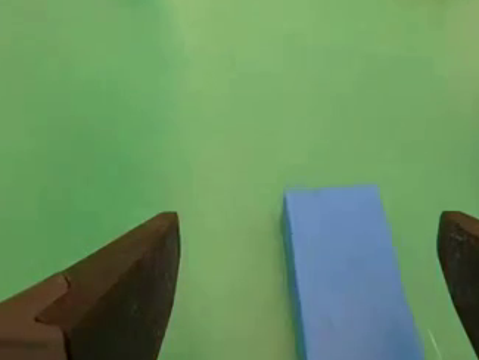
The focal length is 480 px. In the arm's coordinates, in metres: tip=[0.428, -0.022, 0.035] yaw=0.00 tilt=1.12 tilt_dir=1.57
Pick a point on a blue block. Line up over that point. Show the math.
Blue block: at (348, 294)
Where the gripper would land: (299, 287)
Gap right in the image ≈ 0.013 m
Gap up in the image ≈ -0.002 m
Image right, in the arm's axes = (cos(yaw), sin(yaw)) = (cos(0.00), sin(0.00)) = (1.000, 0.000)
Image up, in the arm's axes = (-sin(yaw), cos(yaw)) = (0.000, 1.000)
Move = gap right · image right + gap up · image up = 0.013 · (1.000, 0.000) + (-0.002) · (0.000, 1.000) = (0.013, -0.002) m
Target = tip + move = (0.428, -0.022) + (0.013, -0.002) = (0.441, -0.024) m
Distance to move = √(0.013² + (-0.002)²) = 0.013 m
Already lined up (within 0.02 m)? 0.013 < 0.02, so yes
